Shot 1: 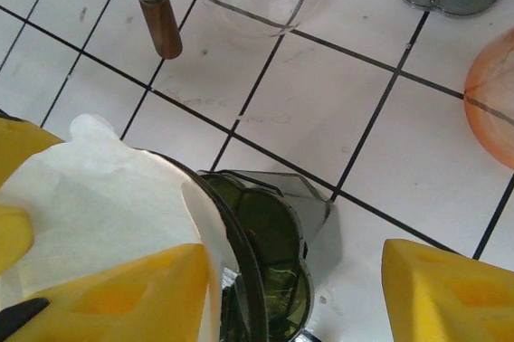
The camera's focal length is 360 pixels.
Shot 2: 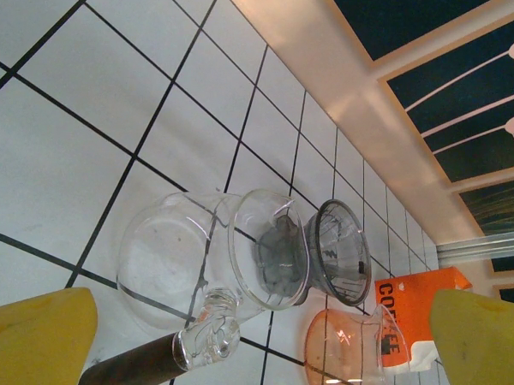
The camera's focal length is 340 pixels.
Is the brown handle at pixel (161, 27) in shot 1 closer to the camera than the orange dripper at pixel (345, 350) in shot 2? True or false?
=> True.
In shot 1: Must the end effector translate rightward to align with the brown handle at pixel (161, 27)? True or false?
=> False.
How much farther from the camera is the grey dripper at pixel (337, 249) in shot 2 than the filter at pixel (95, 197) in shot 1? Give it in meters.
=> 0.268
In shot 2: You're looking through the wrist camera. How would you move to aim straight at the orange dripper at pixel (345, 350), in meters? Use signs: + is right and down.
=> (+0.107, +0.305)
